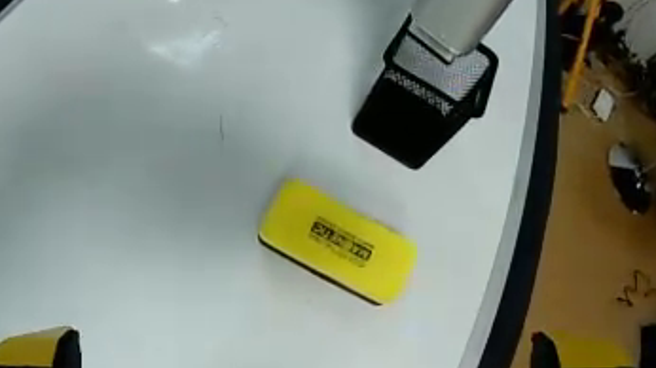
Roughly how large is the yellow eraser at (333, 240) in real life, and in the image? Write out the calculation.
True span ≈ 10.9 cm
Opposite edges: (270, 205), (404, 279)
Span in pixels = sqrt((404 - 270)^2 + (279 - 205)^2) = 153 px
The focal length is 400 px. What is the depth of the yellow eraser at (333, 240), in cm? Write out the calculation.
Depth = focal length * true span / span in pixels = 400 * 10.9 / 153 = 28.5 cm
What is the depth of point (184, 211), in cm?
28.8
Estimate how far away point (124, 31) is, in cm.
34.9
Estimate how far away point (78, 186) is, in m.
0.279
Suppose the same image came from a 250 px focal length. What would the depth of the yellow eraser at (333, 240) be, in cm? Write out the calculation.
Depth = focal length * true span / span in pixels = 250 * 10.9 / 153 = 17.8 cm
